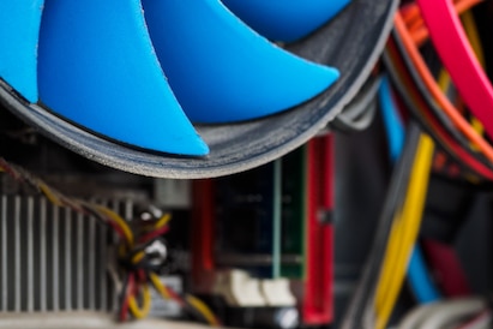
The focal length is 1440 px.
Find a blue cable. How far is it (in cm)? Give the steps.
Location: (395, 150)
Opposite edges: (383, 81), (426, 301)
Apparent size = √((426 − 383)² + (301 − 81)²) = 224 px
Physical size ≈ 7.3 cm
Depth = focal length × physical size ÷ apparent size = 1440 × 7.3 ÷ 224 = 46.9 cm
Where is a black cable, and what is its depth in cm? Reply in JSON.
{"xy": [378, 244], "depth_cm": 42.9}
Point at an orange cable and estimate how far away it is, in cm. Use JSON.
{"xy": [451, 108], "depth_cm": 37.4}
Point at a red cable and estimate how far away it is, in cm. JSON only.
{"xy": [434, 121], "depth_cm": 37.8}
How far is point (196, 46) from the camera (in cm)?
33.9
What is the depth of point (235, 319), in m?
0.433
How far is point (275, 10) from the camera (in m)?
0.353
